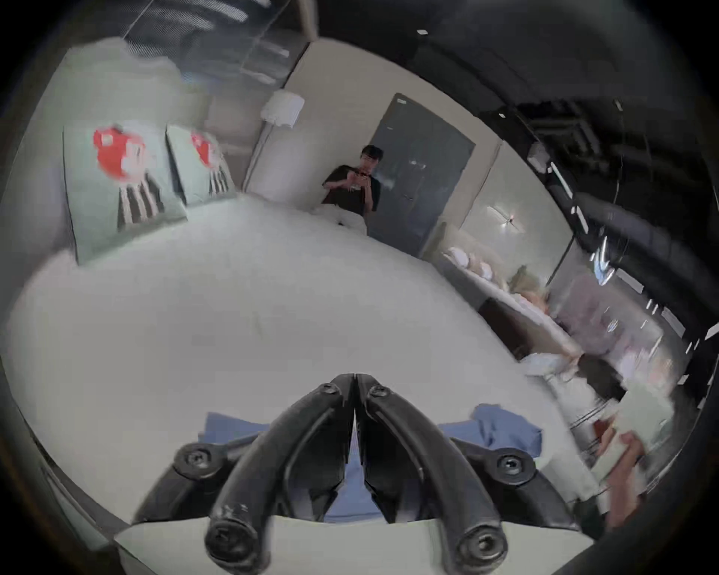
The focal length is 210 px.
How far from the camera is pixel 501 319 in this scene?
1725 mm

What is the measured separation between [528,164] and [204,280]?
4721 millimetres

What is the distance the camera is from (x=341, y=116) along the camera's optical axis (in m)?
2.164

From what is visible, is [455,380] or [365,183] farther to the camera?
[365,183]

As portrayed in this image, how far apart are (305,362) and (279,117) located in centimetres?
222.2

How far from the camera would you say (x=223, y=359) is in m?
0.260

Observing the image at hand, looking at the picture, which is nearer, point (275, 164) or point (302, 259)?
point (302, 259)

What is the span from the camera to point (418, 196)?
286.8cm

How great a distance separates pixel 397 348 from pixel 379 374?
0.115m

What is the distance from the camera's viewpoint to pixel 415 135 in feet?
7.915

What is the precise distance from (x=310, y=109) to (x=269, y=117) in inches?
33.96

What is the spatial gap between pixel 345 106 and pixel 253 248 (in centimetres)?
268.5

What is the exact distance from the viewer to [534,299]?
12.514 ft

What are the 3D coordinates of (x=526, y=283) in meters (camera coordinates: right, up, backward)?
(3.764, 0.093, -3.884)

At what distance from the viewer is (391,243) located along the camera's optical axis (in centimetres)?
319.9

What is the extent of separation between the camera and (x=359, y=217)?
1.668 meters

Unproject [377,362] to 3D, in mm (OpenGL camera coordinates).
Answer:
(34, -151, -411)

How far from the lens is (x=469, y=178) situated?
278.8 centimetres

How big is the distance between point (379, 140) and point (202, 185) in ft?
8.192

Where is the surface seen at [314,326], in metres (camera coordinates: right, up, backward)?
(-0.094, -0.080, -0.420)

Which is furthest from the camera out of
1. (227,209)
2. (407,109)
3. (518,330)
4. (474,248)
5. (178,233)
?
(474,248)

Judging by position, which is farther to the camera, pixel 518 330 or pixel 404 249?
pixel 404 249

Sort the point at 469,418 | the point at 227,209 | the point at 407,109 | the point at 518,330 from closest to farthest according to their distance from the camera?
1. the point at 469,418
2. the point at 227,209
3. the point at 518,330
4. the point at 407,109
